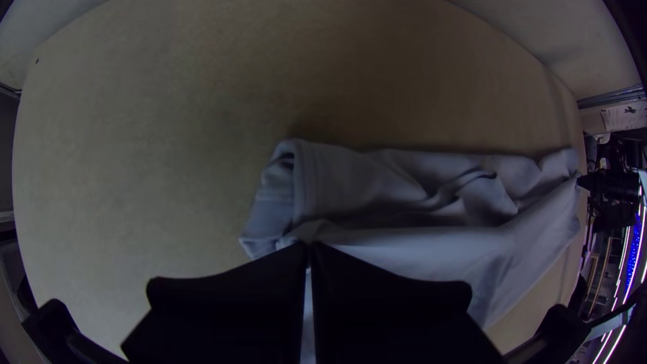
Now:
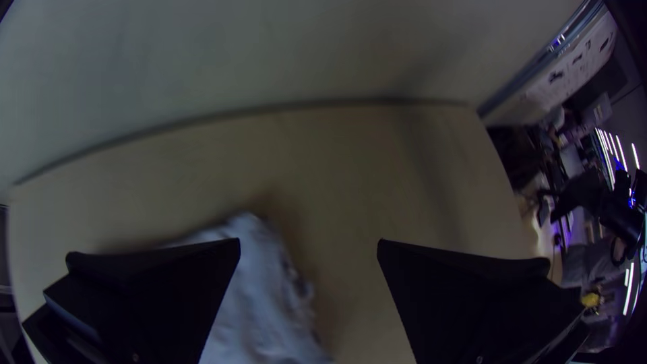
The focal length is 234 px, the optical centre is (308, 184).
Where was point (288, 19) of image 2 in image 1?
out of view
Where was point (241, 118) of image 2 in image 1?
[477, 23]
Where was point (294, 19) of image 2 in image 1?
out of view
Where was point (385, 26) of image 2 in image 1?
out of view
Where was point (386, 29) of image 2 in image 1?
out of view
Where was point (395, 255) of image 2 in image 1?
on the gripper
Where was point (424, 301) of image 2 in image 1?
on the gripper
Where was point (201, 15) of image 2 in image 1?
out of view
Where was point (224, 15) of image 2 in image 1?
out of view
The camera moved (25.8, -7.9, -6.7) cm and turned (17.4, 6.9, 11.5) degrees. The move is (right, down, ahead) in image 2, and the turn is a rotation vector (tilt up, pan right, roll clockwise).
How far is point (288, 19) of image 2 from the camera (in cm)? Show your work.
Match in image 1: out of view, so can't triangulate
Depth by eye ≈ 22.2 cm
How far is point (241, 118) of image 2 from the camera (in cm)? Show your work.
Match in image 1: (477, 23)
Lens distortion: too large to triangulate
Depth by eye ≈ 34.0 cm
